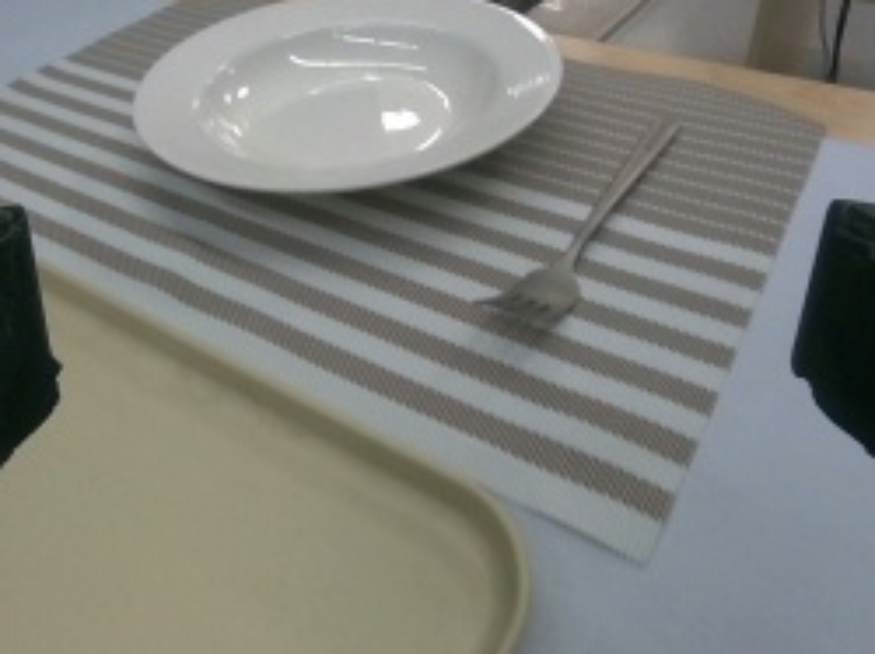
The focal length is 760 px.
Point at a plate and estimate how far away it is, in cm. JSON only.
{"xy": [344, 92], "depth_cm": 42.0}
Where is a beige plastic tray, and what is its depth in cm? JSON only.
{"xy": [204, 529], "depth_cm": 22.5}
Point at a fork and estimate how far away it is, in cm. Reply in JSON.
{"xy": [540, 299], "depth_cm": 29.1}
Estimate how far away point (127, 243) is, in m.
0.345
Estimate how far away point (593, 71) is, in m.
0.446
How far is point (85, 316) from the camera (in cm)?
30.2
